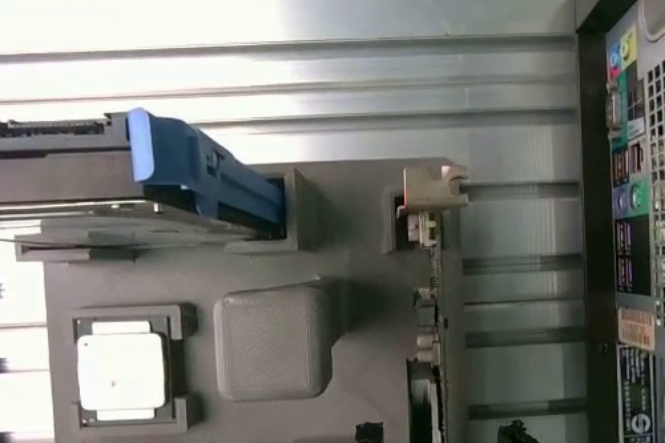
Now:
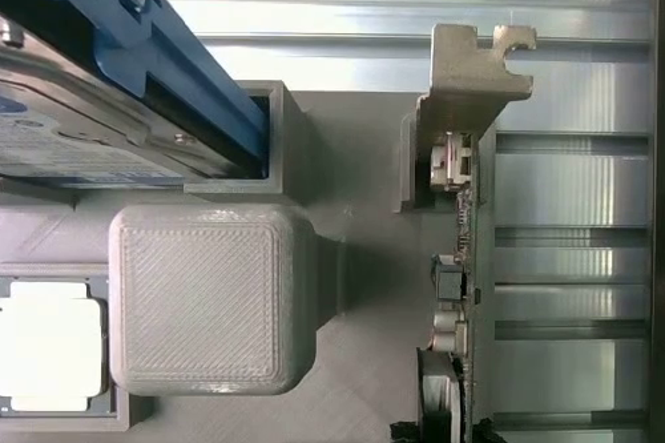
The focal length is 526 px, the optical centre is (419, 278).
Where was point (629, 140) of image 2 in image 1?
[565, 185]
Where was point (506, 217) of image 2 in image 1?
[470, 252]
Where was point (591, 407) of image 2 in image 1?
[547, 397]
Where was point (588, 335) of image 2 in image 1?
[540, 341]
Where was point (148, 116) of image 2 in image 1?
[214, 221]
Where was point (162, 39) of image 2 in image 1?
[226, 178]
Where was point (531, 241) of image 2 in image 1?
[492, 268]
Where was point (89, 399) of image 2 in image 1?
[156, 409]
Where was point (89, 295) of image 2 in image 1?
[152, 330]
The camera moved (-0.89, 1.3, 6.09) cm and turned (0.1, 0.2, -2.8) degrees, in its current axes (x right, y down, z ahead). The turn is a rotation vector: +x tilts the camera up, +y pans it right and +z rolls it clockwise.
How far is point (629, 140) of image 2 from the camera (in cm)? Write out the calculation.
Match in image 1: (565, 185)
Lens distortion: small
Without the rotation = (565, 185) rotated by (-0.1, -0.2, 2.8) degrees = (567, 193)
Shift in x = 567 − 629 = -62 px
Pixels from centre = 567 − 419 = 148 px
Depth = (focal length × move right − pixels from centre × move ahead) ÷ shift = (526 × (-0.89) − 148 × 6.09) ÷ (-62) = (-468.14 − 901.32) ÷ (-62) = -1369.46 ÷ (-62) = 22.1 cm
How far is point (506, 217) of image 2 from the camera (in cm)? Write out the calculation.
Match in image 1: (470, 252)
Lens distortion: small
Without the rotation = (470, 252) rotated by (-0.1, -0.2, 2.8) degrees = (469, 255)
Shift in y = 255 − 217 = 38 px
Pixels from centre = 255 − 278 = -23 px
Depth = (focal length × move down − pixels from centre × move ahead) ÷ shift = (526 × 1.3 − (-23) × 6.09) ÷ 38 = (683.8 − (-140.07)) ÷ 38 = 823.87 ÷ 38 = 21.7 cm
